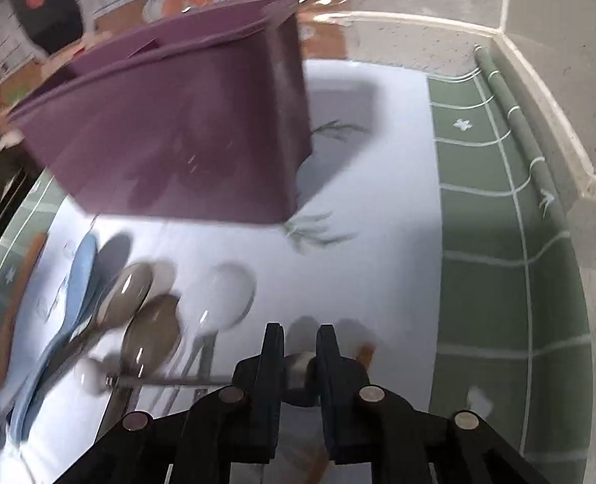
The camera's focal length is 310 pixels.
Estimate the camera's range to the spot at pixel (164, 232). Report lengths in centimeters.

It's about 18.2 centimeters away.

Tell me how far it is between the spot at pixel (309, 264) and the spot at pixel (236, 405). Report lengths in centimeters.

It's about 9.2 centimeters.

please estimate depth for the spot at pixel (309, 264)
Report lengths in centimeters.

Roughly 15.5 centimeters.

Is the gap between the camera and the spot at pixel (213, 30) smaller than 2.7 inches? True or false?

false

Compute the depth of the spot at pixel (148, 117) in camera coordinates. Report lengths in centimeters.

11.6 centimeters from the camera.

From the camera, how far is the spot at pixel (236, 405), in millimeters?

Roughly 70 millimeters from the viewpoint.

